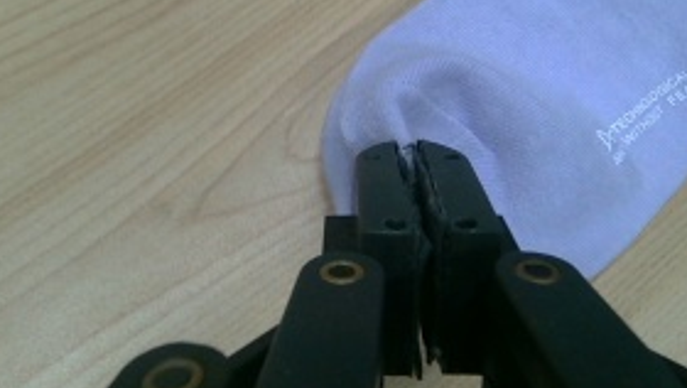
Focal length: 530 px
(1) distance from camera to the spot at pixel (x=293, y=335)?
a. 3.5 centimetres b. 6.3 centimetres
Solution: b
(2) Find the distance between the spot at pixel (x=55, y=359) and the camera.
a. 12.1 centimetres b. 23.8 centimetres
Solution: a
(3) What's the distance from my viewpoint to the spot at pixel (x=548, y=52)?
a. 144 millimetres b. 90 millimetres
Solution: a
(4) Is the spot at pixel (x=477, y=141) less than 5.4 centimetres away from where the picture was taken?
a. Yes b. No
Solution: b
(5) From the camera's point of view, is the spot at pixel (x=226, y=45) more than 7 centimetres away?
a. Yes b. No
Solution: a
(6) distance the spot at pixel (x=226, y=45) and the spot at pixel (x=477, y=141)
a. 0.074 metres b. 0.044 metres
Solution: a
